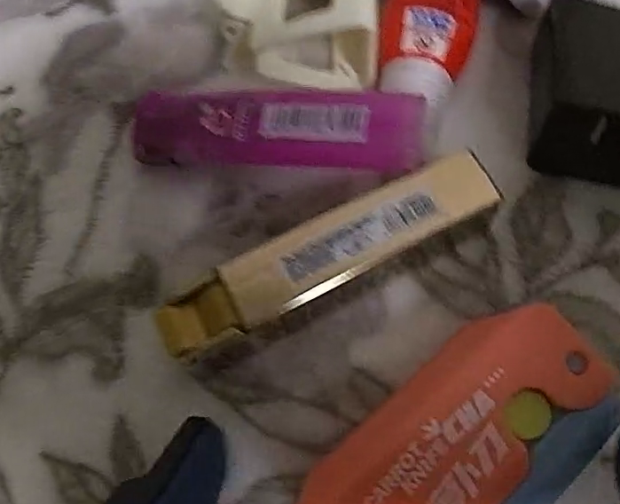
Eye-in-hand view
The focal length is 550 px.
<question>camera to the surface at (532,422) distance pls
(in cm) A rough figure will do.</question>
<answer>10</answer>
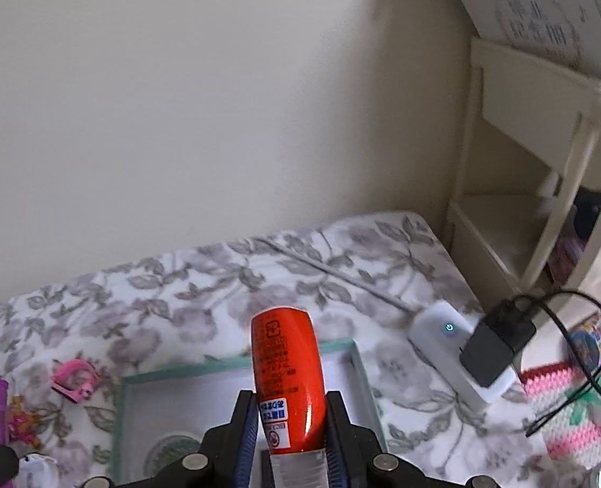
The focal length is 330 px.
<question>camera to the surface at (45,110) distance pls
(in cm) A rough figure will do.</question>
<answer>30</answer>
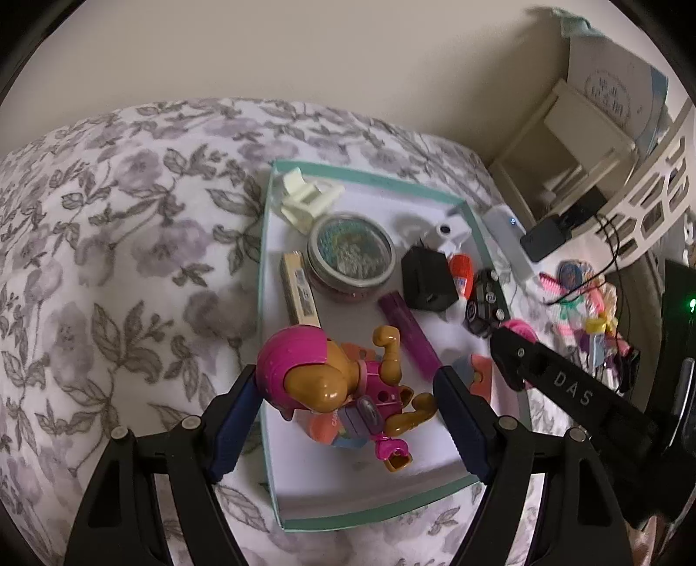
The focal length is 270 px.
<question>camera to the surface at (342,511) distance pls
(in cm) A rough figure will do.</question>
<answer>14</answer>
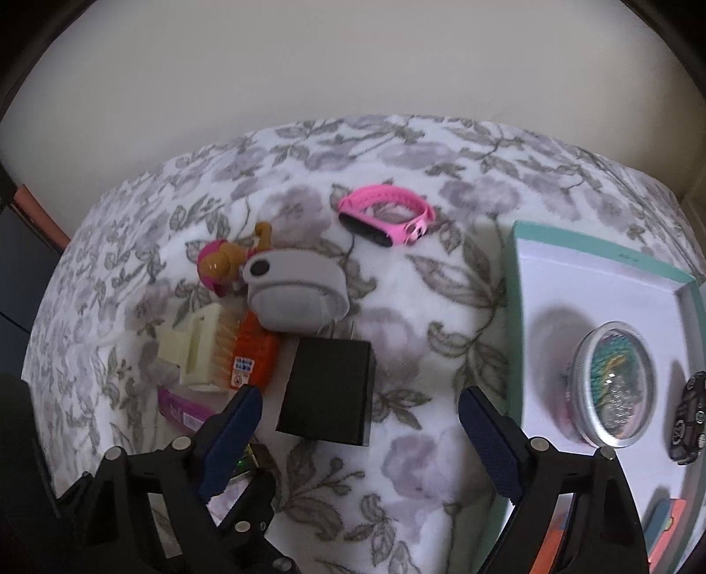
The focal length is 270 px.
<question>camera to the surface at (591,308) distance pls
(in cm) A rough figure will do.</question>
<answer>13</answer>
